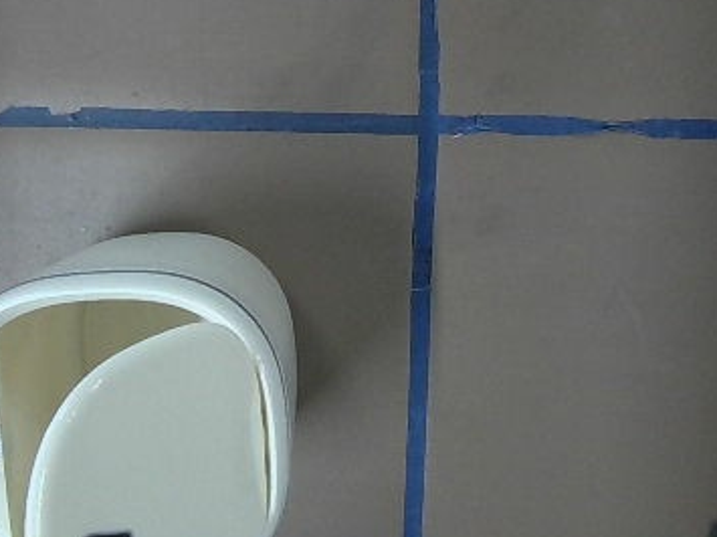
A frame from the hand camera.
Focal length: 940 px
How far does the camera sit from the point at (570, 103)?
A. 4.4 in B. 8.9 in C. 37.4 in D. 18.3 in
D. 18.3 in

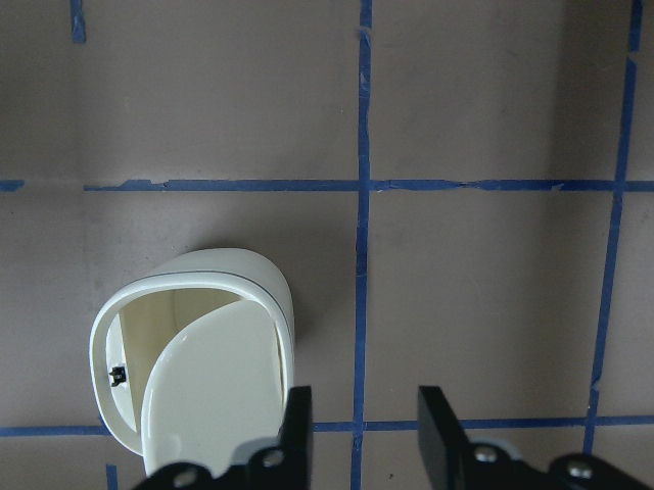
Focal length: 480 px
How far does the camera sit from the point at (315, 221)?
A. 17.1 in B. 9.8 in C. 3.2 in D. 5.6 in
A. 17.1 in

